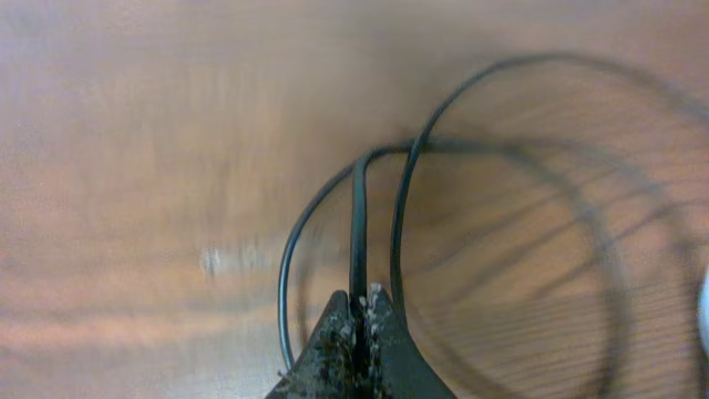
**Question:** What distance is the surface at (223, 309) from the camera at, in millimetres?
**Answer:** 203 mm

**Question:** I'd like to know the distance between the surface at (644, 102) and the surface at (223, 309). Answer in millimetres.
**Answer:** 300 mm

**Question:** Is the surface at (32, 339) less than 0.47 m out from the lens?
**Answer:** Yep

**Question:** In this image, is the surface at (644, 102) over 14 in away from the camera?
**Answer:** Nope

